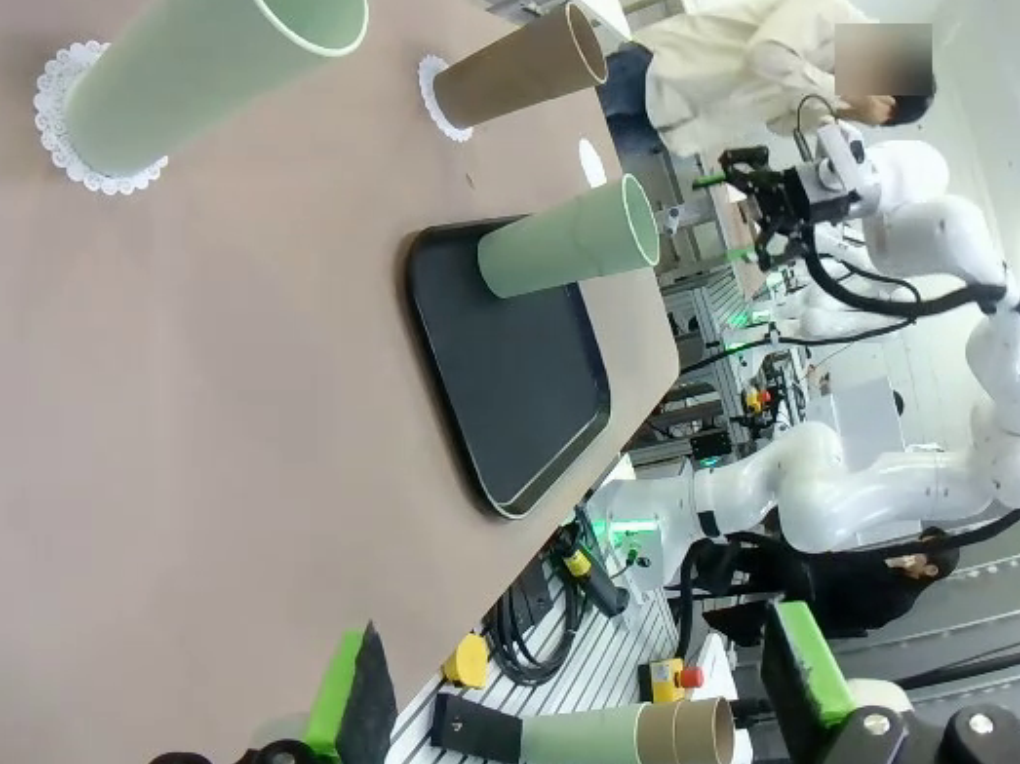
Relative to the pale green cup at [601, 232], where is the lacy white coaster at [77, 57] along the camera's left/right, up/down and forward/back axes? 29.4 centimeters to the left, 5.1 centimeters up, 31.0 centimeters back.
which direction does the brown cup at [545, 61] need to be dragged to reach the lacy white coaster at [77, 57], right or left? Left.
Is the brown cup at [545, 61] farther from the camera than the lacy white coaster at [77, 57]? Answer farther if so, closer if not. Farther.
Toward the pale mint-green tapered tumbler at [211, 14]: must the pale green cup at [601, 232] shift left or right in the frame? Left.
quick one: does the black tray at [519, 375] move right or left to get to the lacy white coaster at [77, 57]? Left.
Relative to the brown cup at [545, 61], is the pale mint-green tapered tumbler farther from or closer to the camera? Closer.
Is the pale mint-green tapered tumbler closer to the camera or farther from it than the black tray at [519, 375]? Closer.
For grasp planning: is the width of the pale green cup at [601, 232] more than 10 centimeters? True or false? False.
